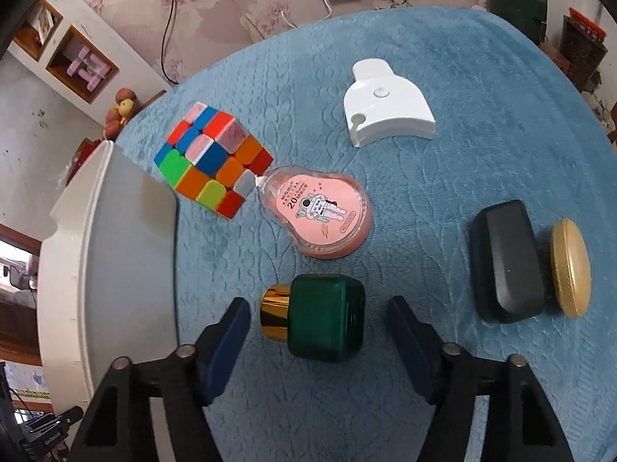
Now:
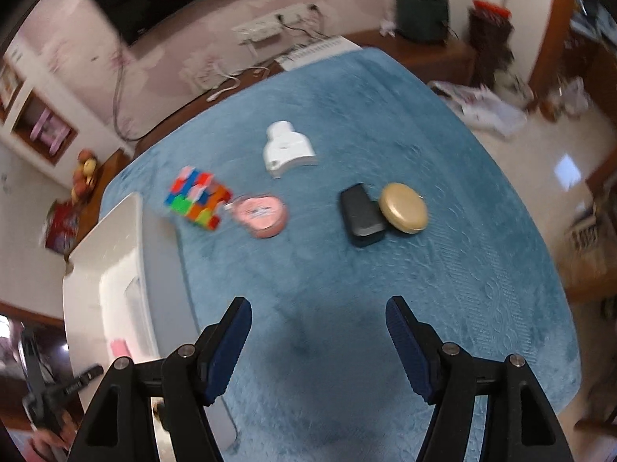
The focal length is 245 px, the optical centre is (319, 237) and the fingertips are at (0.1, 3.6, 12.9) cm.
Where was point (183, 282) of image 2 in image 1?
[171, 294]
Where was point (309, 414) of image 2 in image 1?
out of view
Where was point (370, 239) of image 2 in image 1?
[520, 314]
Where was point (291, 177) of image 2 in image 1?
[384, 151]
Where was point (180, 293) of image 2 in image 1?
[162, 310]
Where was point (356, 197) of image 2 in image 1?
[509, 225]
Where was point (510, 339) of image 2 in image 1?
out of view
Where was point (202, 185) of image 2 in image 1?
[214, 136]
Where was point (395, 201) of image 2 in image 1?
[573, 252]
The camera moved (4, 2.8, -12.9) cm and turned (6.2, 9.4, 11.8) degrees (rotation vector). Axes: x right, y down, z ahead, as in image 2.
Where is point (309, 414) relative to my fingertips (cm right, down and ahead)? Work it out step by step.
In image 1: out of view, so can't triangulate
Estimated depth ~ 19.3 cm
Right of the camera ~ -1.0 cm
Down from the camera ~ 17.3 cm
From the fingertips = (right, down, depth) - fingertips = (-1.0, 17.3, 19.3) - (0.1, 3.6, 12.9) = (-1.1, 13.7, 6.4) cm
Between the fingers? no
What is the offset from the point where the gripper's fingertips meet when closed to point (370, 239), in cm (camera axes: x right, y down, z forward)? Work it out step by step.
In image 1: (520, 314)
Lens distortion: too large to triangulate
Estimated depth ~ 22.4 cm
Right of the camera = (x - centre x) * depth / focal length = (370 - 319) * 22.4 / 245 = 4.7 cm
Down from the camera = (y - centre y) * depth / focal length = (239 - 237) * 22.4 / 245 = 0.2 cm
From the fingertips = (right, down, depth) - fingertips = (4.7, 0.2, 22.4) - (0.1, 3.6, 12.9) = (4.6, -3.4, 9.5) cm
Between the fingers? no
